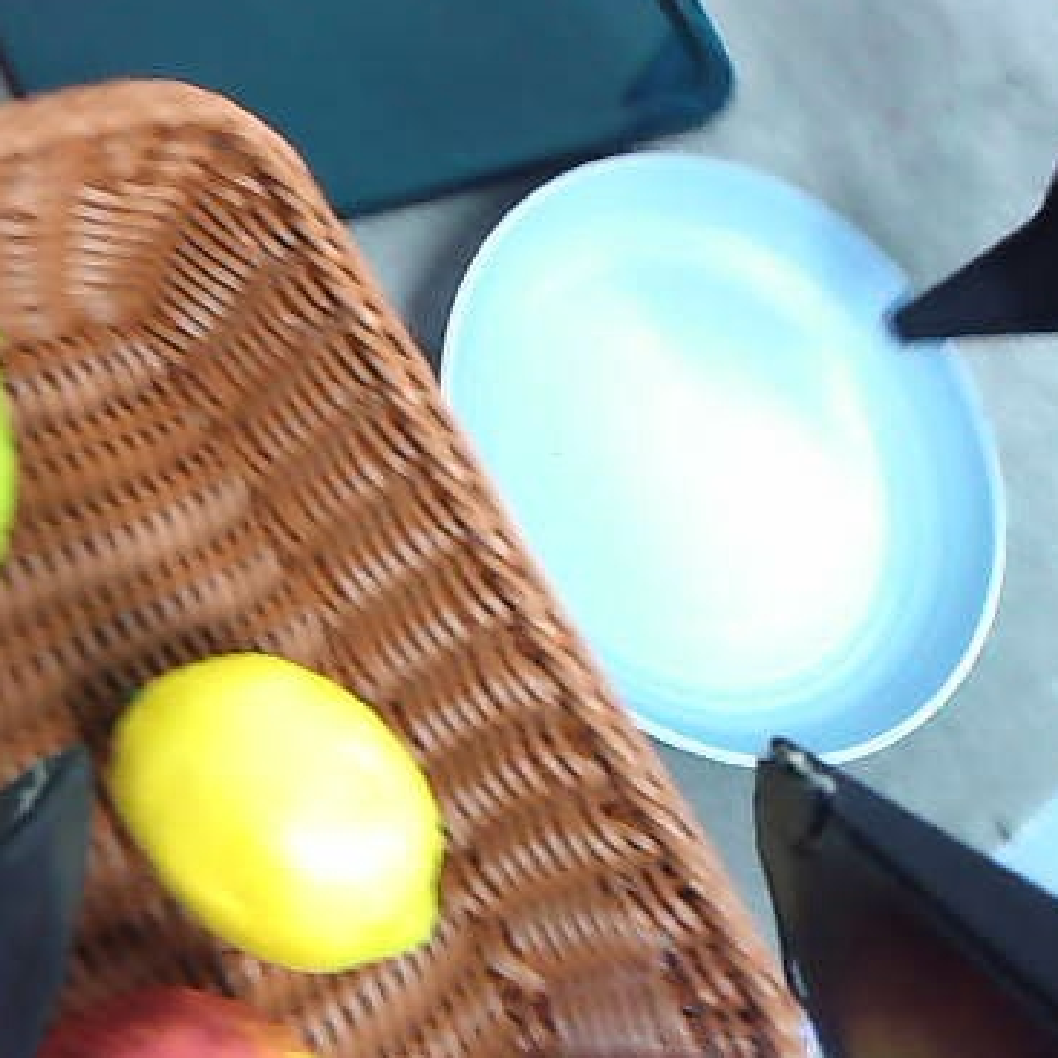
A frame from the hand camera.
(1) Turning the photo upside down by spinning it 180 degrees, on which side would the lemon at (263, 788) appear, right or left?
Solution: Right.
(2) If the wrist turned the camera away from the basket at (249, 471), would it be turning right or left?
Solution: Right.
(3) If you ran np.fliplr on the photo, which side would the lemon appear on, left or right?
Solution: Right.
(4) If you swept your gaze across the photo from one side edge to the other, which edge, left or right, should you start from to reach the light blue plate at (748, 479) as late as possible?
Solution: Left.
